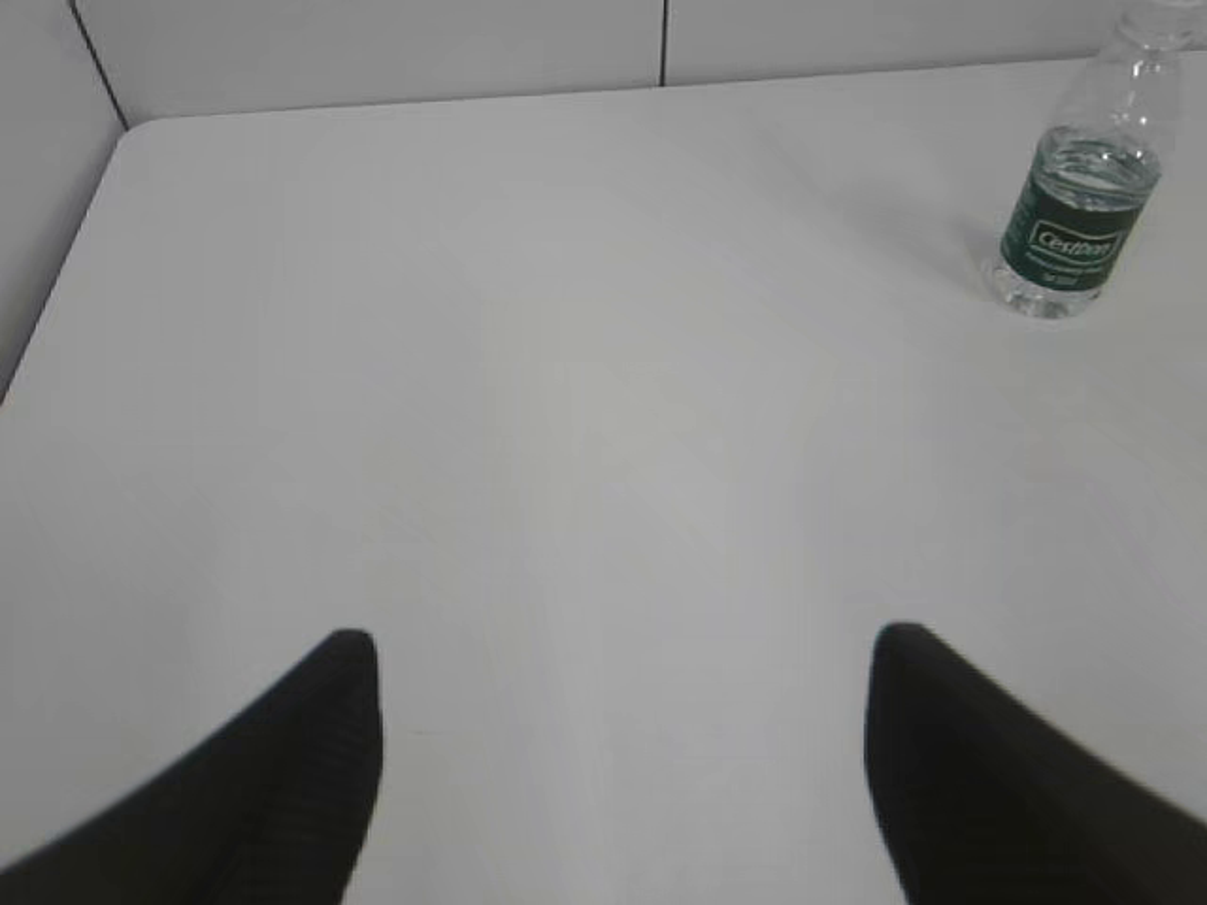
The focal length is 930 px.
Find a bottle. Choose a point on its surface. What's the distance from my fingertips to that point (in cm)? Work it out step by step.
Where the fingertips would meet: at (624, 695), depth ≈ 12.0 cm
Bottle: at (1104, 149), depth ≈ 45.7 cm
Forward = object depth - fingertip depth = 45.7 - 12.0 = 33.7 cm
Right of the fingertips ≈ 24.2 cm
Down from the fingertips ≈ -16.8 cm
Total distance = √(forward² + right² + down²) = √(33.7² + 24.2² + (-16.8)²) = 44.8 cm
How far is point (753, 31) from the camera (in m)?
0.676
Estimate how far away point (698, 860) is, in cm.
31.7
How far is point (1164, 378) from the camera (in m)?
0.467
